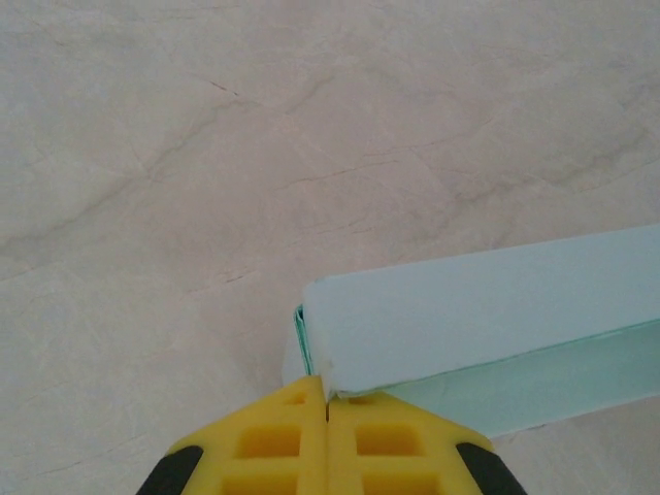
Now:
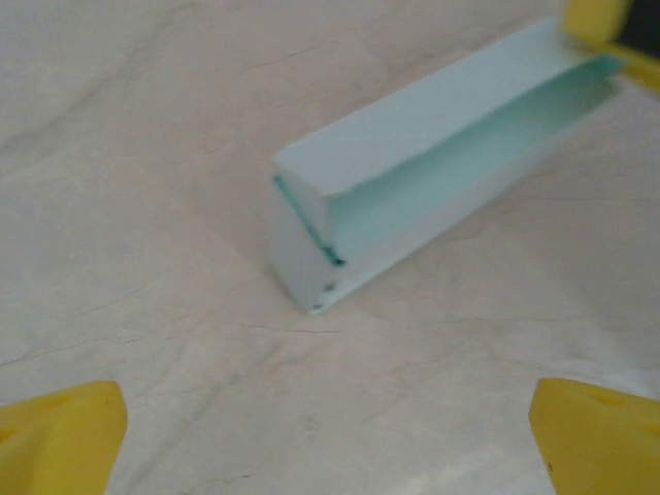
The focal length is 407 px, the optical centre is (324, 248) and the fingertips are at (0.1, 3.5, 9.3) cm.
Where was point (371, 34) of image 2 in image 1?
[441, 154]
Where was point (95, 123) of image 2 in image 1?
[107, 230]
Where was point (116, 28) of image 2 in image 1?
[153, 122]
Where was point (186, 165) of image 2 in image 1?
[201, 293]
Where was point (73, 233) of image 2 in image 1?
[53, 365]
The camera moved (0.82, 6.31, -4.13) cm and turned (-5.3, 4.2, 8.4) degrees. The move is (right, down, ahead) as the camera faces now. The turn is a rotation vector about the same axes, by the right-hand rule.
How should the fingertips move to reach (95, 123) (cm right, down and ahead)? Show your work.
In image 1: (107, 230)
Lens distortion: small
Without the rotation = (107, 230) rotated by (5.3, -4.2, -8.4) degrees = (63, 226)
Parallax in y = 226 - 123 = 103 px
Pixels from centre = 226 - 248 = -22 px
Depth = (focal length * move down - pixels from centre * move ahead) / parallax = (407 * 6.31 - (-22) * (-4.13)) / 103 = (2568.17 - 90.86) / 103 = 2477.31 / 103 = 24.1 cm
Right of the camera ~ -13.7 cm
Down from the camera ~ -7.5 cm
From the fingertips = (right, down, depth) - fingertips = (-13.7, -7.5, 24.1) - (0.1, 3.5, 9.3) = (-13.8, -11.0, 14.8) cm
Between the fingers? no
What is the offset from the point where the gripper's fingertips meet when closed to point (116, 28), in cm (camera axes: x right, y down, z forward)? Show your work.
In image 1: (153, 122)
Lens distortion: small
Without the rotation = (153, 122) rotated by (5.3, -4.2, -8.4) degrees = (90, 105)
Parallax in y = 105 - 28 = 77 px
Pixels from centre = 105 - 248 = -143 px
Depth = (focal length * move down - pixels from centre * move ahead) / parallax = (407 * 6.31 - (-143) * (-4.13)) / 77 = (2568.17 - 590.59) / 77 = 1977.58 / 77 = 25.7 cm
Right of the camera ~ -13.4 cm
Down from the camera ~ -14.1 cm
From the fingertips = (right, down, depth) - fingertips = (-13.4, -14.1, 25.7) - (0.1, 3.5, 9.3) = (-13.5, -17.6, 16.4) cm
Between the fingers? no
